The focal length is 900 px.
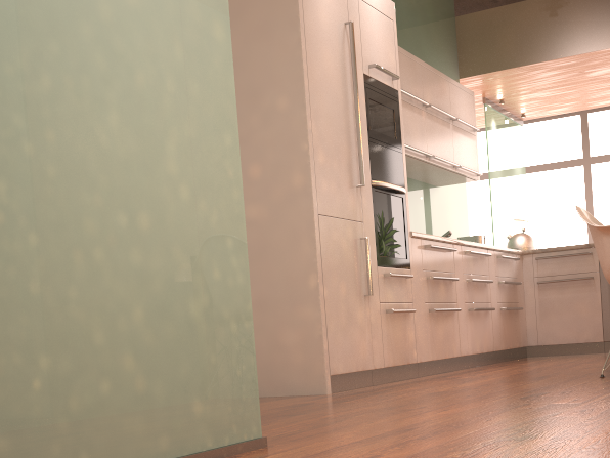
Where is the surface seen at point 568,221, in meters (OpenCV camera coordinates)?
(3.65, -0.11, 12.47)

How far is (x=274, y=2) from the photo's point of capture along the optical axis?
15.6ft

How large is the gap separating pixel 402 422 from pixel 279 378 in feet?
6.19

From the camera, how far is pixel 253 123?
15.7 ft

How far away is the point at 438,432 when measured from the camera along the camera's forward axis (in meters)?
2.41

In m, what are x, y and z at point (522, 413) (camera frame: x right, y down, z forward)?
(0.68, 0.57, 2.76)

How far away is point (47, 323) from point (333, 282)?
2898mm

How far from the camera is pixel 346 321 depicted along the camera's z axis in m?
4.71

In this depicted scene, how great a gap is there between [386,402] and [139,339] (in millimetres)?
1829

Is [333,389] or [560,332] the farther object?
[560,332]

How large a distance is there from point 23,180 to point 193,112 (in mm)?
611

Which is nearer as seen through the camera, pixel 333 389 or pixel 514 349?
pixel 333 389

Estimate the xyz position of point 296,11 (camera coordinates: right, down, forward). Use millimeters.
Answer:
(-34, -1050, 4685)

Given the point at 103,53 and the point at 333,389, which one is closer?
the point at 103,53

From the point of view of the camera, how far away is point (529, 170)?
1280 centimetres

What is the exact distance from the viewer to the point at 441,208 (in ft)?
26.2

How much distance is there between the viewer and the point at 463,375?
17.4 ft

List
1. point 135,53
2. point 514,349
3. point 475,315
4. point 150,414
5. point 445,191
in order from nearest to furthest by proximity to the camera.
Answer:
point 150,414
point 135,53
point 475,315
point 514,349
point 445,191

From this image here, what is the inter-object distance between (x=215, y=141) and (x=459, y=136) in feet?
17.3

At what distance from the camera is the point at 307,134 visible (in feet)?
15.1

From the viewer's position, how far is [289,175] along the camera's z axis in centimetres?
464

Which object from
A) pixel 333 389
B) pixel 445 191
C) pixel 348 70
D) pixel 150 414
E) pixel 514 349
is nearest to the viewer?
pixel 150 414

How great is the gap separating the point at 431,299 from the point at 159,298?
12.5 ft
